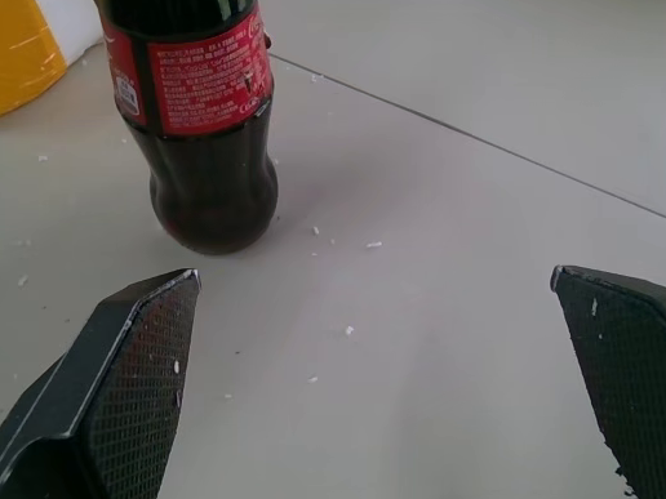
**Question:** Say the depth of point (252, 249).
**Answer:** 24 centimetres.

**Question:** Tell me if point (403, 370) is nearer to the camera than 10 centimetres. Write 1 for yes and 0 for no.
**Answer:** 0

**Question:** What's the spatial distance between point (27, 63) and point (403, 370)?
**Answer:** 25 centimetres.

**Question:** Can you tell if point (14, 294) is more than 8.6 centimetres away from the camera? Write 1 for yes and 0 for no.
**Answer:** 1

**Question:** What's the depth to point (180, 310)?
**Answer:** 9 centimetres.

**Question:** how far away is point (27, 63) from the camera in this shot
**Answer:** 26 centimetres.

